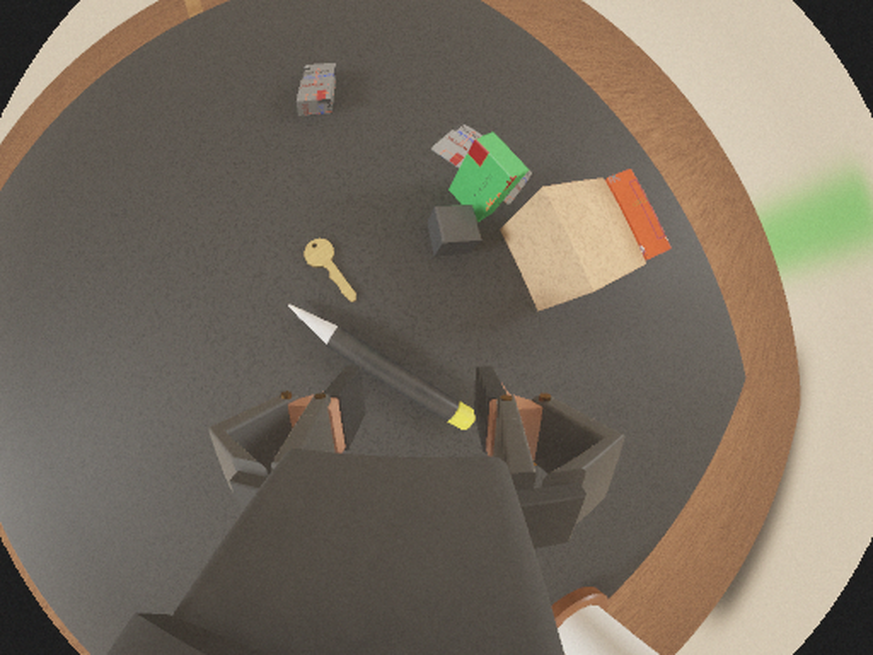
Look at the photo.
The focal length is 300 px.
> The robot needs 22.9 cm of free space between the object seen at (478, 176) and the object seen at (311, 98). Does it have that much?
No
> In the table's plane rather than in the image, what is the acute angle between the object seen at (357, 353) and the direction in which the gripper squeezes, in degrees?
32°
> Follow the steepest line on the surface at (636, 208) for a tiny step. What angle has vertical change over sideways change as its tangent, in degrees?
33°
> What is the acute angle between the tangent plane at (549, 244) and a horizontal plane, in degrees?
90°
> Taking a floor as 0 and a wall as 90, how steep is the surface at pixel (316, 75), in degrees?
0°
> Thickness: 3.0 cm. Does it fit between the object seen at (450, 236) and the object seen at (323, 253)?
Yes
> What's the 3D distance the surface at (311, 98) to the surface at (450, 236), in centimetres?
18.5 cm
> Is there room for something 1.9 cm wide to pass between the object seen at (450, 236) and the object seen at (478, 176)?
No
